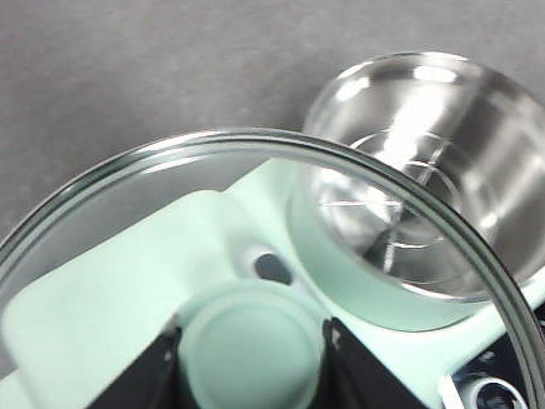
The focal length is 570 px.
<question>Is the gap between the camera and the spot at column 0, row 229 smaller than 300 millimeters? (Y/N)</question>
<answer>N.</answer>
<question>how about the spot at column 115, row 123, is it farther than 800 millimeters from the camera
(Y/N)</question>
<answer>N.</answer>
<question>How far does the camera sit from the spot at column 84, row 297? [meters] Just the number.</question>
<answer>0.33</answer>
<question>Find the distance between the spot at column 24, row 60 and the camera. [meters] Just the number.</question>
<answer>0.50</answer>
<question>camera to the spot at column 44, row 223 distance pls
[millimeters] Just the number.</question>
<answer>155</answer>
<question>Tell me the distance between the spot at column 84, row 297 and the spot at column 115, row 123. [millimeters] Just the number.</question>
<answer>196</answer>
